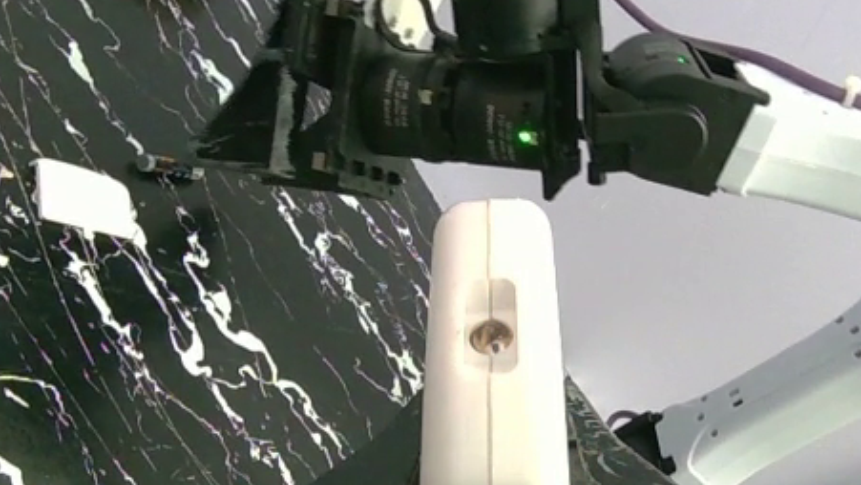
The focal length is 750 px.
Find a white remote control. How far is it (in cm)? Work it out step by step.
Location: (495, 436)
Endpoints: (420, 465), (567, 465)
Span in pixels = 567 - 420 = 147 px
True span ~ 1.6 cm
Distance from the camera = focal length * true span / span in pixels = 750 * 1.6 / 147 = 8.2 cm
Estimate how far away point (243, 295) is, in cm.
45.1
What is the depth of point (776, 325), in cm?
83.1
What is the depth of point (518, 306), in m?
0.092
